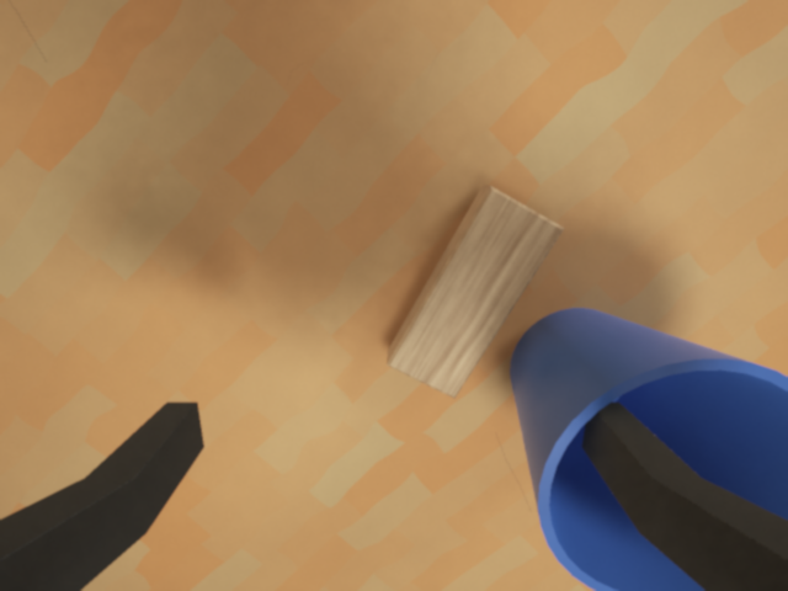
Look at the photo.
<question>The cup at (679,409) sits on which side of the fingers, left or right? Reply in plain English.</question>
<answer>Looks like right.</answer>
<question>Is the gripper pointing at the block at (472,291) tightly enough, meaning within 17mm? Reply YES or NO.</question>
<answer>NO.</answer>
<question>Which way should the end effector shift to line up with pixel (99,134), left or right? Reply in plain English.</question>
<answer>Left for pixel (99,134).</answer>
